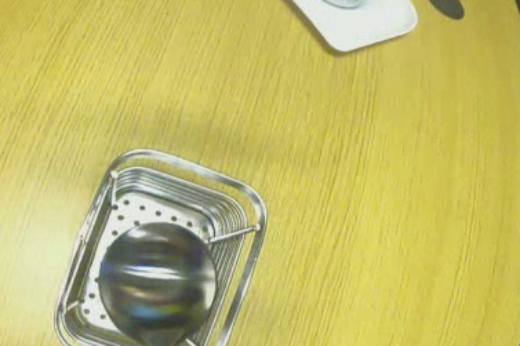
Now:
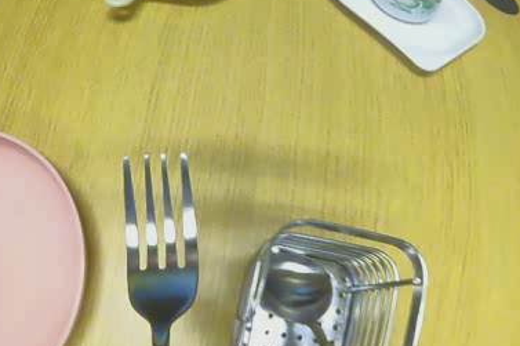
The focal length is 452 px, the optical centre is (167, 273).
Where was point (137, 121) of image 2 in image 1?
[38, 57]
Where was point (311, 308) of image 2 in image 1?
[155, 247]
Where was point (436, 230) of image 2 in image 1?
[312, 200]
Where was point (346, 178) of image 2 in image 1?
[227, 135]
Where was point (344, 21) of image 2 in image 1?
out of view
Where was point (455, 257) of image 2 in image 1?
[329, 229]
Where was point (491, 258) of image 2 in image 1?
[365, 233]
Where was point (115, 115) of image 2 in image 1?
[19, 51]
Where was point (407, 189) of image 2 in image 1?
[287, 154]
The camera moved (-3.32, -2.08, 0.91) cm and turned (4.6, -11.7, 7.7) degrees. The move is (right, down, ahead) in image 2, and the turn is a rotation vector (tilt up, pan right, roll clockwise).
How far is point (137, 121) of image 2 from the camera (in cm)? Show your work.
In image 1: (38, 57)
Lens distortion: too large to triangulate
Depth by eye ≈ 30.2 cm
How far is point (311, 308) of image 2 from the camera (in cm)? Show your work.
In image 1: (155, 247)
Lens distortion: too large to triangulate
Depth by eye ≈ 25.6 cm
